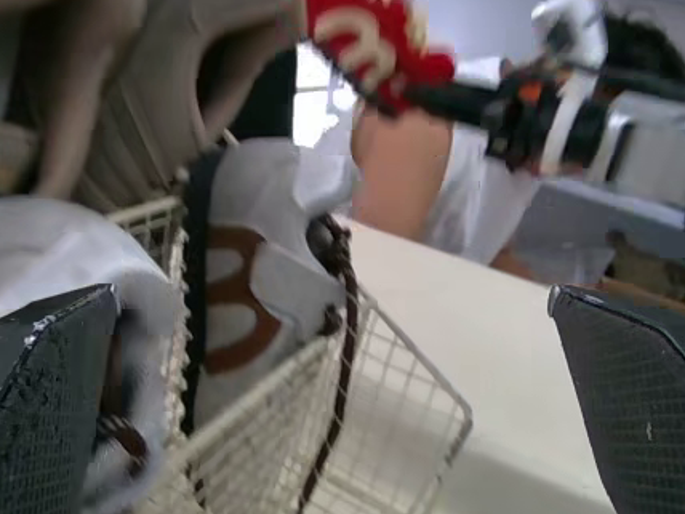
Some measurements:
Pixel (207, 178) vs pixel (501, 468): is the first one nearer the camera? Reply YES or NO.

YES

Camera-to-pixel (122, 205) range? [metres] Leave out the unit.

0.244

Give me the depth of pixel (597, 457). [metres] Leave out the unit.

0.093

Depth ordering question: pixel (583, 104) in front of pixel (236, 465) relative to the camera? Reply YES or NO.

NO

